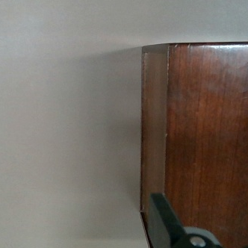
[request] Give the lateral move that would center the gripper on the box at <236, 148>. I need it in inches.
[reply] 8.1 inches right
[request] how far forward must the claw go to be level with the box at <236, 148>
I need it in inches.
[reply] 7.8 inches
